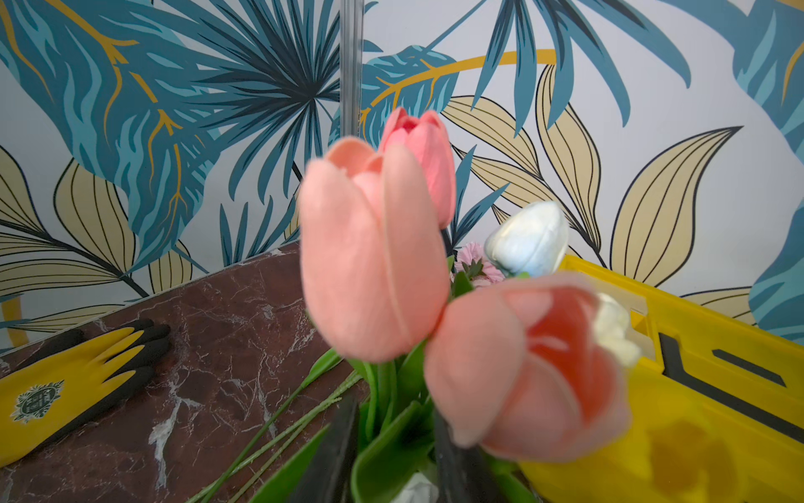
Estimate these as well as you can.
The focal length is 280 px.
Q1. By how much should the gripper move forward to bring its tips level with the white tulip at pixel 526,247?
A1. Roughly 5.9 cm

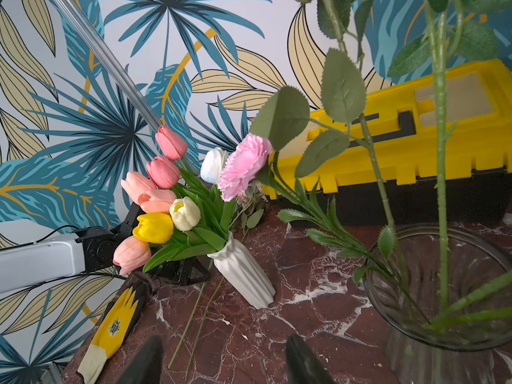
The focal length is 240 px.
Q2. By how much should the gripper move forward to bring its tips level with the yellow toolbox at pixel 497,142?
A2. Roughly 22.8 cm

